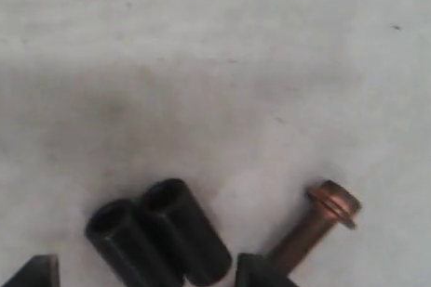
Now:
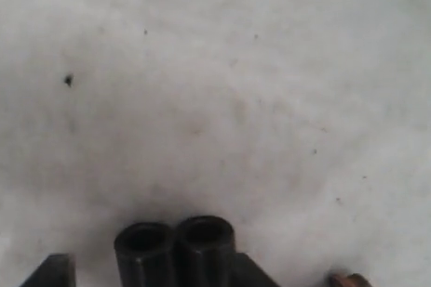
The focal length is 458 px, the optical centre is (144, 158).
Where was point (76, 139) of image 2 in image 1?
[10, 158]
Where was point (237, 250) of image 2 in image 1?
[206, 200]
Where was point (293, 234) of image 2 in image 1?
[252, 166]
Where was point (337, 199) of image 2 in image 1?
[278, 119]
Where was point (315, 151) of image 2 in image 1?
[235, 84]
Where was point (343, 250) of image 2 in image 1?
[307, 162]
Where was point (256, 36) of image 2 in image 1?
[130, 5]
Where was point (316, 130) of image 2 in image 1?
[227, 65]
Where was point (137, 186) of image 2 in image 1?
[85, 178]
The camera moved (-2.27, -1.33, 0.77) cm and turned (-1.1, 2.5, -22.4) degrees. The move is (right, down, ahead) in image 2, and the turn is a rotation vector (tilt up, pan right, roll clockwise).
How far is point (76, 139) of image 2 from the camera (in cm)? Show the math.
Match in image 1: (10, 158)
Lens distortion: small
With the camera's turn undone = (10, 158) rotated by (1.1, -2.5, 22.4) degrees = (0, 94)
Disparity in x = 0 - 76 = -76 px
Pixels from centre = 0 - 144 = -144 px
Depth = (focal length * move right - pixels from centre * move ahead) / disparity = (458 * (-2.27) - (-144) * 0.77) / (-76) = (-1039.66 - (-110.88)) / (-76) = -928.78 / (-76) = 12.2 cm
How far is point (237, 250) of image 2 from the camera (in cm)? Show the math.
Match in image 1: (206, 200)
Lens distortion: small
With the camera's turn undone = (206, 200) rotated by (1.1, -2.5, 22.4) degrees = (167, 208)
Disparity in x = 167 - 237 = -70 px
Pixels from centre = 167 - 144 = 23 px
Depth = (focal length * move right - pixels from centre * move ahead) / disparity = (458 * (-2.27) - 23 * 0.77) / (-70) = (-1039.66 - 17.71) / (-70) = -1057.37 / (-70) = 15.1 cm
